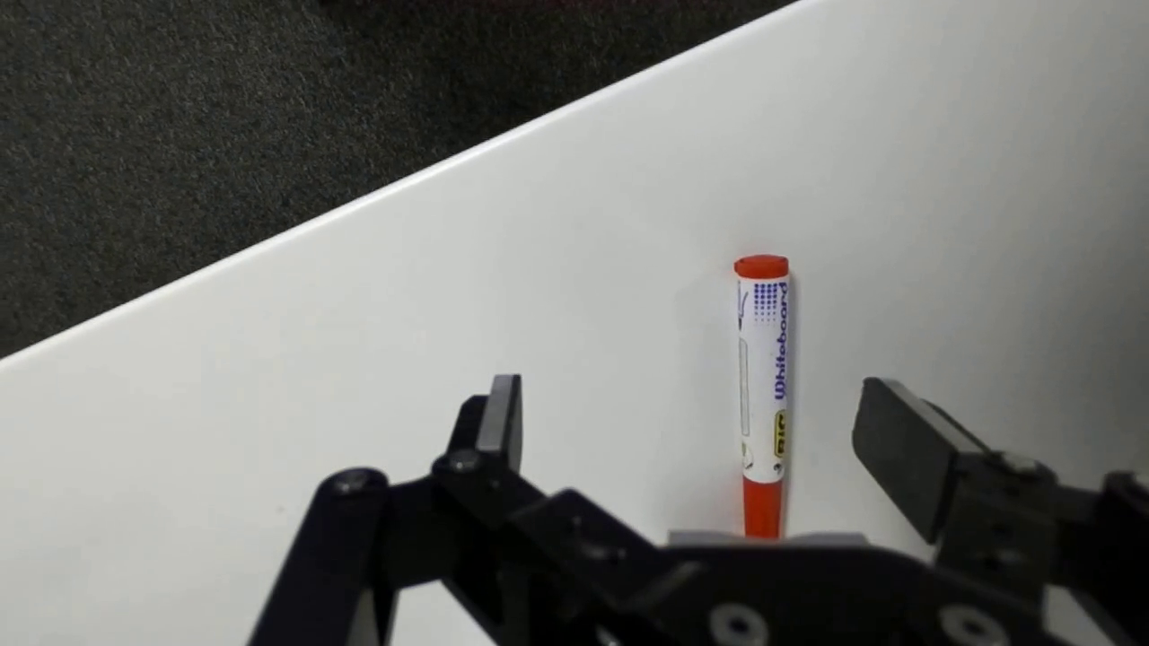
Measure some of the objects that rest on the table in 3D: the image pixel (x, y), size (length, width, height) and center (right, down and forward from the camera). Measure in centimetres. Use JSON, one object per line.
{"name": "red whiteboard marker", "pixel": [763, 280], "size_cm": [12.9, 1.9, 2.3], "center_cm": [7.7, 3.5, 27.7]}

